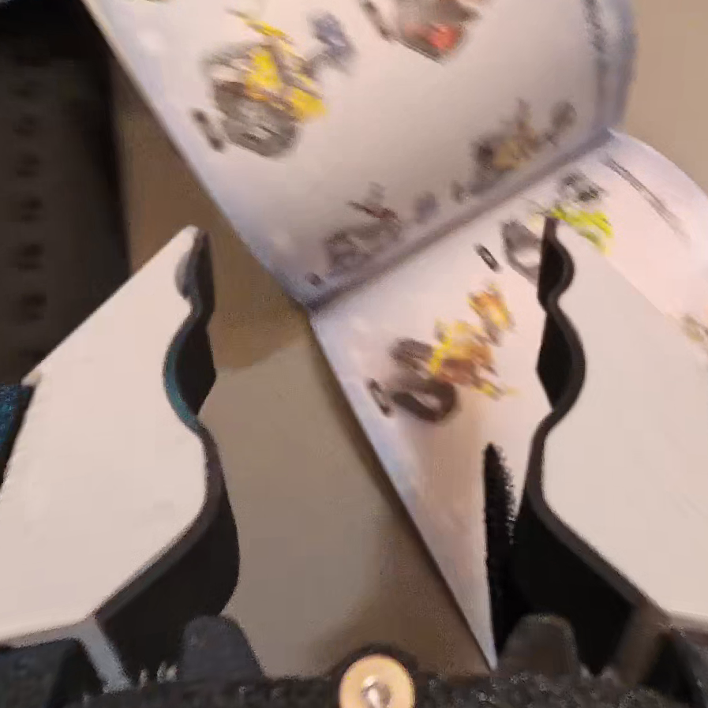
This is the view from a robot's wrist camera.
Query: camera-to-pixel (367, 144) minus camera-to-pixel (174, 455)?
Options: 91 millimetres | 165 millimetres
Result: 91 millimetres
Query: Measure pixel (74, 339) to pixel (679, 80), straight line.
Options: 431 millimetres | 220 millimetres
Result: 220 millimetres
Query: How much deeper does pixel (57, 17) sit in the image than pixel (410, 200)?
Options: 48 millimetres | 25 millimetres | 91 millimetres | 173 millimetres
Result: 91 millimetres
Query: What's the camera depth reading for pixel (74, 339)?
Options: 64 millimetres | 100 millimetres
Result: 100 millimetres
Query: Estimate the camera's range to pixel (679, 80).
Options: 215 millimetres | 135 millimetres
Result: 215 millimetres
Query: Give an estimate of the distance between pixel (174, 455) and pixel (602, 38).
Options: 164 millimetres | 317 millimetres
Result: 164 millimetres
Query: How far does pixel (602, 38) lie from the point of view of this shot?
Options: 101 millimetres | 169 millimetres
Result: 169 millimetres
